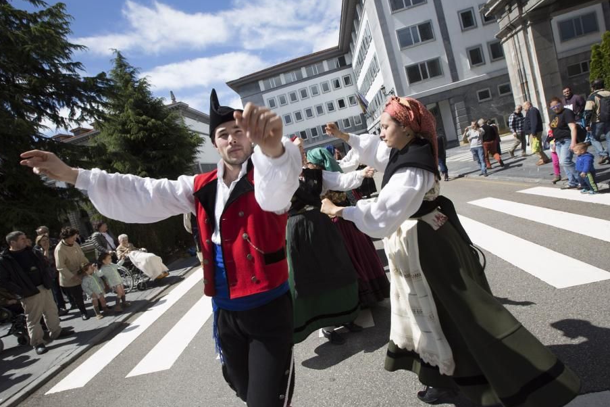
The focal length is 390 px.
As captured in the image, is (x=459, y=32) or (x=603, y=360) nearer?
(x=603, y=360)

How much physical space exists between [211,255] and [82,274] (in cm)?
693

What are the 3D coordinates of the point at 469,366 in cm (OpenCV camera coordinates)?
(97, 96, 230)

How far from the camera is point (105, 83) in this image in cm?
1511

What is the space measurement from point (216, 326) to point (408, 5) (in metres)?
32.5

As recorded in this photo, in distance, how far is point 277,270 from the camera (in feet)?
6.72

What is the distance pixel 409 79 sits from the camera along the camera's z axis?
98.3ft

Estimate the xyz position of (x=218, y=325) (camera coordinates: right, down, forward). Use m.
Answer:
(-0.48, 0.67, 2.12)

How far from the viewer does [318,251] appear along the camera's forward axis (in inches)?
150

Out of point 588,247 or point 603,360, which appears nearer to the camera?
point 603,360

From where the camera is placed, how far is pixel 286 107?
174ft

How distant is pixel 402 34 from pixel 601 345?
30770mm

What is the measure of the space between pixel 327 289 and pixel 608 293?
253 cm

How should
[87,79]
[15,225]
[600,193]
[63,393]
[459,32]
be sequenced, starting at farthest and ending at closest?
[459,32] → [87,79] → [15,225] → [600,193] → [63,393]

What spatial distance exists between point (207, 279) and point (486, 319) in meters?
1.55

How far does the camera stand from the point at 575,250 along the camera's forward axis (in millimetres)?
4738

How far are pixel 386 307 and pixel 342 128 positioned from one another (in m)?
47.4

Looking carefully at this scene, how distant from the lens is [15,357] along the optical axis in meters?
6.11

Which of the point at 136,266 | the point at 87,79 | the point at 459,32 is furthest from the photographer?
the point at 459,32

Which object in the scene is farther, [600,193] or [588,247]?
[600,193]

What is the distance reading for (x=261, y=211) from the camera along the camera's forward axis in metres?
1.98

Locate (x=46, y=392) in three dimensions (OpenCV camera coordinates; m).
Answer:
(-3.14, 2.29, 4.67)

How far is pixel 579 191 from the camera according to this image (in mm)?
7318
